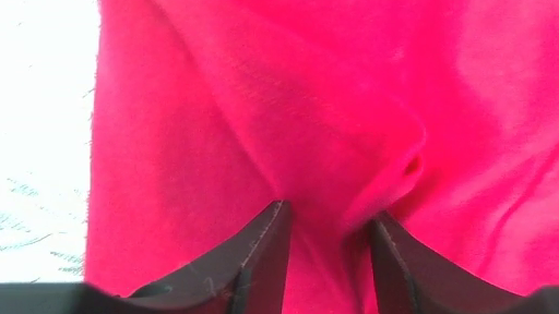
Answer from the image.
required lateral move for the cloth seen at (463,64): right
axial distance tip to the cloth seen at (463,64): 1.3 inches
